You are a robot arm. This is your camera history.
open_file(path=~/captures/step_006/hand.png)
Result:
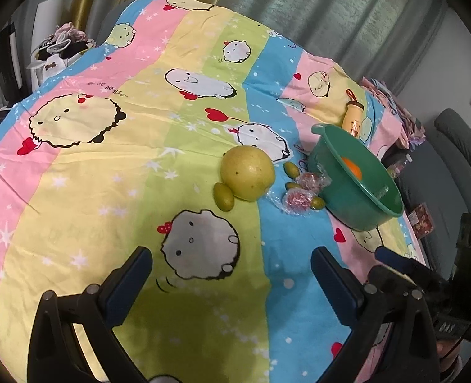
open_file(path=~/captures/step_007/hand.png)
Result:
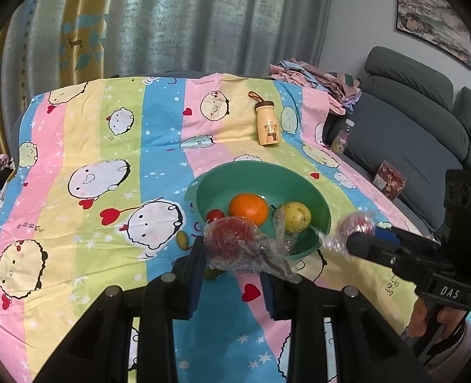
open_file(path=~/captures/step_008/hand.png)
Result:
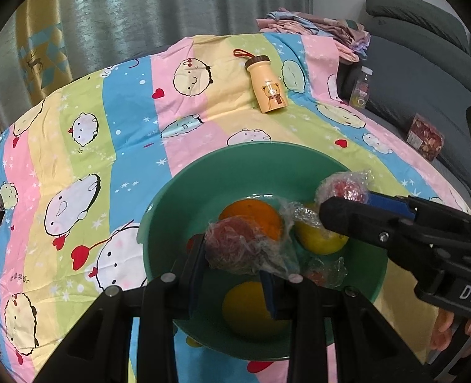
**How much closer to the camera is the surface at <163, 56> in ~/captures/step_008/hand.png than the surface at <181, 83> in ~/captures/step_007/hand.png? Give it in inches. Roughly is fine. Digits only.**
6

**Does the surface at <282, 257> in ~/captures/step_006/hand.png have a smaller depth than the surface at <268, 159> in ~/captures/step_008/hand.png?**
yes

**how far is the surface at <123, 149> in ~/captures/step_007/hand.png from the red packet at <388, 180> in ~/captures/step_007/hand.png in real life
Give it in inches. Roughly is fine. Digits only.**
35

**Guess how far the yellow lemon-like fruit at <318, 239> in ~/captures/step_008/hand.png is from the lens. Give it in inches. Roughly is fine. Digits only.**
6

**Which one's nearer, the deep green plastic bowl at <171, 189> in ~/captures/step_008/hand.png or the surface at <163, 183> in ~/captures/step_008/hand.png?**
deep green plastic bowl at <171, 189> in ~/captures/step_008/hand.png

